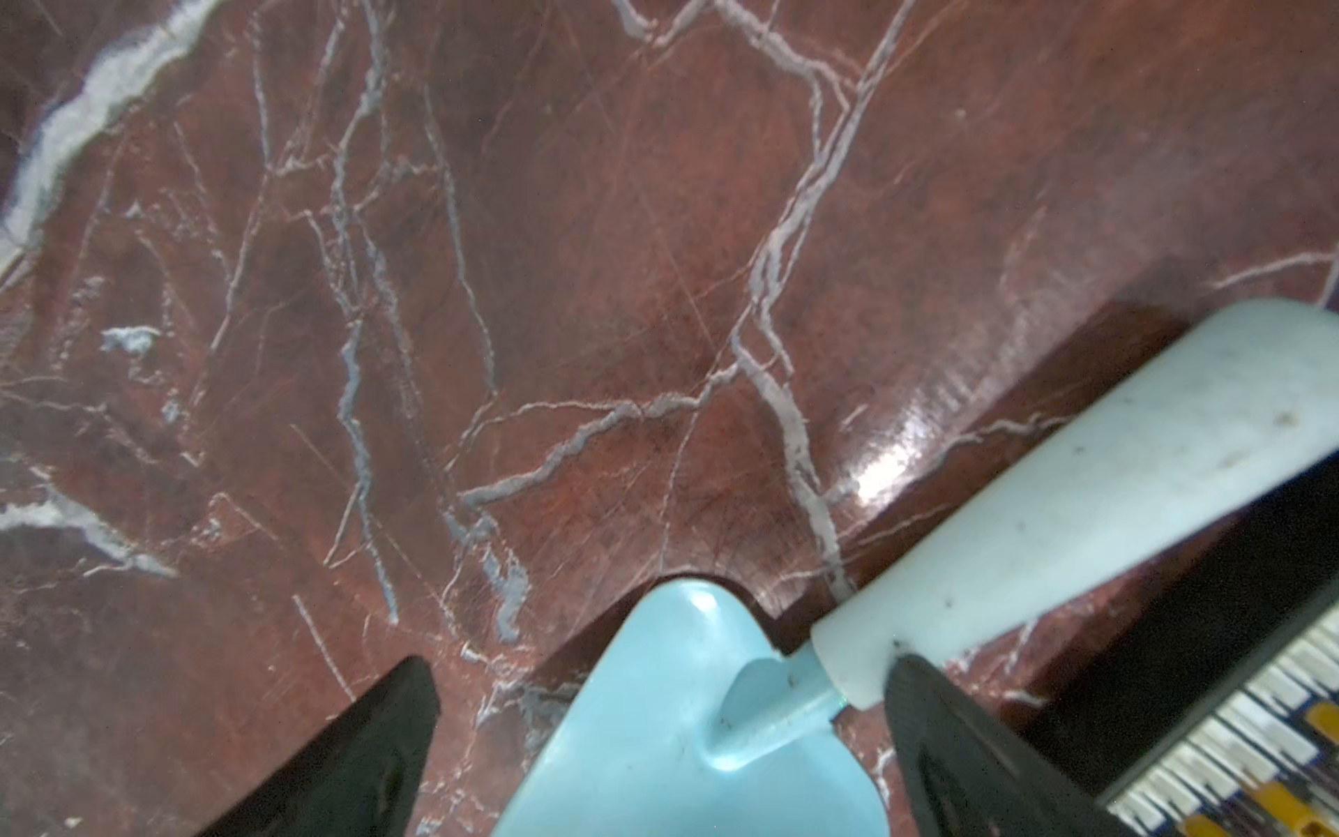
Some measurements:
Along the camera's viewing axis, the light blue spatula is 11.8 cm out.
